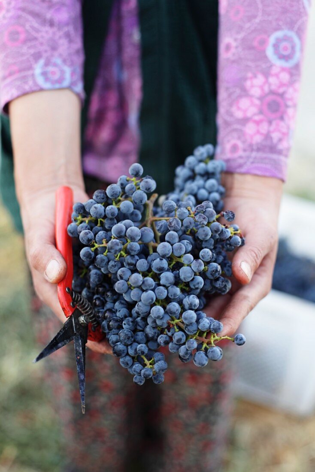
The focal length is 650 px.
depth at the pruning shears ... 55.5 cm
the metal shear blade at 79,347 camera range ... 54.6 cm
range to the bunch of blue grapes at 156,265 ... 53.6 cm
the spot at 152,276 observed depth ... 54.8 cm
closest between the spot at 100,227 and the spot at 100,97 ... The spot at 100,227
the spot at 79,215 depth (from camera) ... 56.9 cm
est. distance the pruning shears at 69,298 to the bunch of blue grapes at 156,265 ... 8.3 cm
